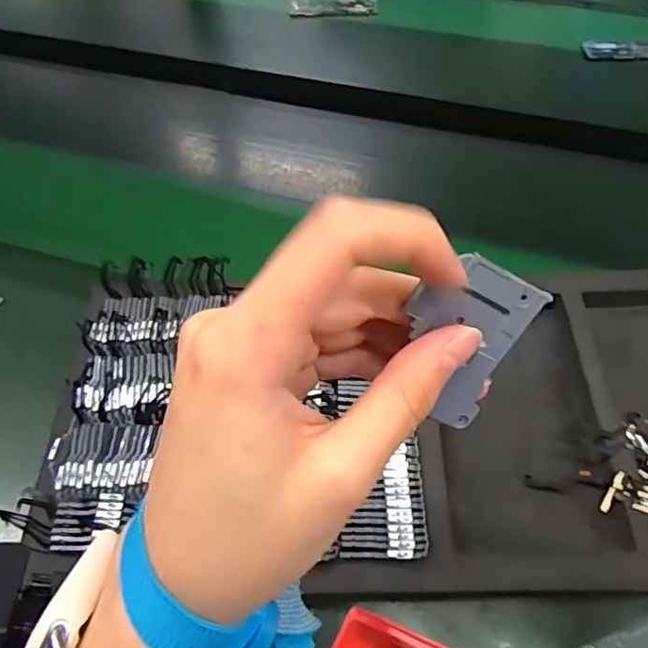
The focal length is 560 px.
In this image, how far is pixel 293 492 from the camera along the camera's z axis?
0.435 feet

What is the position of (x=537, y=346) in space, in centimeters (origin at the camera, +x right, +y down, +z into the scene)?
(15.5, 1.7, 40.5)

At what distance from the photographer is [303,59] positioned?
0.943m

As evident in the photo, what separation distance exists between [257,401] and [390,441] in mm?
38

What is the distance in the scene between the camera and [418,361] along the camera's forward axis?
14.8cm

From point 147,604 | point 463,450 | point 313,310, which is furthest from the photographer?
point 463,450

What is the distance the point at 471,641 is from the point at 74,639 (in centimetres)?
23.6

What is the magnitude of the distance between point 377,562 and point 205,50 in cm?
86.6

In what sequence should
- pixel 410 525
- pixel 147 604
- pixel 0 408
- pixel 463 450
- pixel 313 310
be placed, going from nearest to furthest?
pixel 313 310 < pixel 147 604 < pixel 410 525 < pixel 463 450 < pixel 0 408

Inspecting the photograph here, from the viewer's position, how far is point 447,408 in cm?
16.8

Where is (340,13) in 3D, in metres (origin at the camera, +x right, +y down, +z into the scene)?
(0.024, -0.436, 0.784)

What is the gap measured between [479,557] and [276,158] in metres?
0.434

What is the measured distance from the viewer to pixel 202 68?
664 mm

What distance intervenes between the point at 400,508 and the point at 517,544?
0.244 ft

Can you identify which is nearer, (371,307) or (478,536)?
(371,307)

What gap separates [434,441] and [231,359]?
0.250 m

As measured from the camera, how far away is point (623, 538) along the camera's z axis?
0.318 m

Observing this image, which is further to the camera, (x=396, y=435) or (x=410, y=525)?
(x=410, y=525)

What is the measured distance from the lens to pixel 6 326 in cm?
45.9

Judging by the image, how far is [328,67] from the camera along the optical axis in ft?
3.152

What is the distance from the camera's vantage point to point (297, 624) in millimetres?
190

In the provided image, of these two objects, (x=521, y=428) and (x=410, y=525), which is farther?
(x=521, y=428)

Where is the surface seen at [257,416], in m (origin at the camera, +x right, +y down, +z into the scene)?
(-0.015, 0.021, 0.129)
